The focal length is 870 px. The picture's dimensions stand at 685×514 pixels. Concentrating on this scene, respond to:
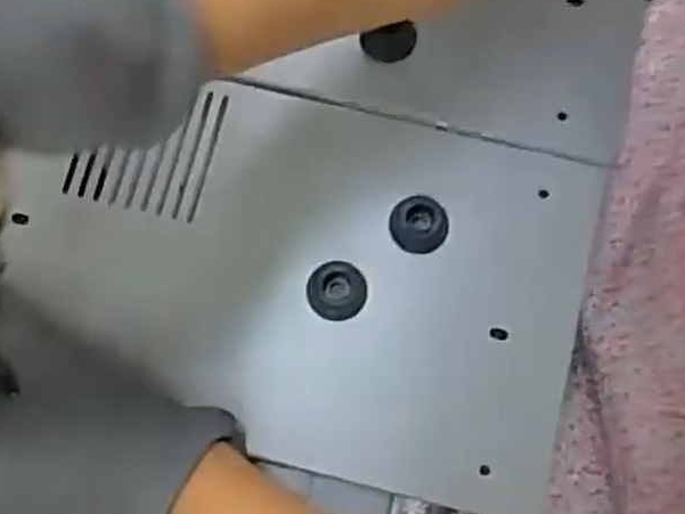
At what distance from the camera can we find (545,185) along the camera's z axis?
374mm

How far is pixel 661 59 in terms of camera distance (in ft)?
1.782

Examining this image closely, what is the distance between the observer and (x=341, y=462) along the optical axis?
0.347m

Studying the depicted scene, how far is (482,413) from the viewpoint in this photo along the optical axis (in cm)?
35.2

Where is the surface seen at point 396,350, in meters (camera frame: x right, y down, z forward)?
(0.023, 0.039, 0.360)

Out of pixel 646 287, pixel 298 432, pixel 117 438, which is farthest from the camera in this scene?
pixel 646 287

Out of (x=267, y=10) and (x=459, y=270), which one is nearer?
(x=267, y=10)

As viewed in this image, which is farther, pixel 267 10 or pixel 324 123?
pixel 324 123

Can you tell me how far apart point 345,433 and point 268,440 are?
1.23 inches

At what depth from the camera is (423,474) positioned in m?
0.345

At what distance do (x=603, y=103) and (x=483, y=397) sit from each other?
14.0 centimetres

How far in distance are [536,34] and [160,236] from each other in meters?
0.188

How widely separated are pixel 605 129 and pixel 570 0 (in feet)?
0.205

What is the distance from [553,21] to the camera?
0.393 m

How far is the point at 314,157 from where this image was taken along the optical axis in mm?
380

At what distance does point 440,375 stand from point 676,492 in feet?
0.543

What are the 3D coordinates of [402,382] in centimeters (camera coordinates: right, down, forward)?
(2.5, 5.2, 35.7)

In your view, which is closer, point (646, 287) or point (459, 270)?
point (459, 270)

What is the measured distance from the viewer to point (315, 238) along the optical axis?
1.226ft

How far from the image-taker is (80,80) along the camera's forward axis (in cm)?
18.0

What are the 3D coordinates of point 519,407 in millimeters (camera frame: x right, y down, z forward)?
(72, 61, 351)

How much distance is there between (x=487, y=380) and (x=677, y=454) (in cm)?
14.7

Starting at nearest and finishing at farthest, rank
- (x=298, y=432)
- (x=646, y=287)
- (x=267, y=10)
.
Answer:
(x=267, y=10) < (x=298, y=432) < (x=646, y=287)
